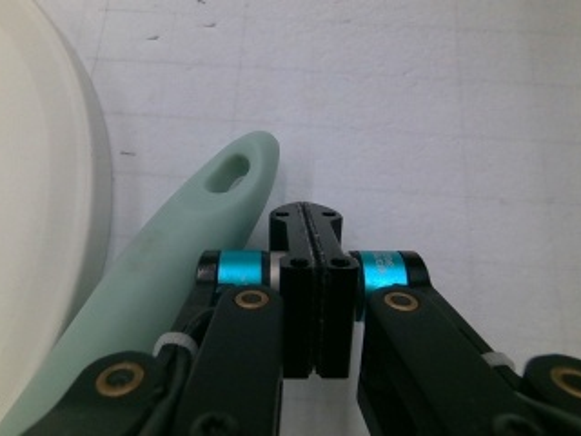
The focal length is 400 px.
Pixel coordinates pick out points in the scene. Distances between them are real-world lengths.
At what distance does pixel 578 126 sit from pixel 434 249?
6.3cm

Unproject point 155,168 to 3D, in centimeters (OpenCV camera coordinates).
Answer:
(-4.2, -1.5, 11.8)

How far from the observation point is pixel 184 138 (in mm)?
121

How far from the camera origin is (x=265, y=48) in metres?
0.131

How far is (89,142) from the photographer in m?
0.108

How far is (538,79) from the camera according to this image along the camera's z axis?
133 millimetres

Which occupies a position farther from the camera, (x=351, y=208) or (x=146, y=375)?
(x=351, y=208)

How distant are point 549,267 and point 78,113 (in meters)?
0.142

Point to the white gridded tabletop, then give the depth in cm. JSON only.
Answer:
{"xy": [469, 117], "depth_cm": 12.8}

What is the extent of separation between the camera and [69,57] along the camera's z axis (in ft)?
0.378

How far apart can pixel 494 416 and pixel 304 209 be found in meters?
0.058

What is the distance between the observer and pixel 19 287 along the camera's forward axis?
96mm

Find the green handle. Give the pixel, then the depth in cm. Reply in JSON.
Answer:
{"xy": [178, 246], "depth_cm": 8.3}

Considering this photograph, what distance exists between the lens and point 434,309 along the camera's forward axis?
0.069 metres

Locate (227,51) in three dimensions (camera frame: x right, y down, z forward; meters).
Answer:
(-0.021, -0.055, 0.130)

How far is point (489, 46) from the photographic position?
0.136 m

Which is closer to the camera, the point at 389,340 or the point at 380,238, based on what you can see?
the point at 389,340

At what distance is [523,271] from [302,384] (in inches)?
2.78

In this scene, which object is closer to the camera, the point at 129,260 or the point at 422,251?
the point at 129,260
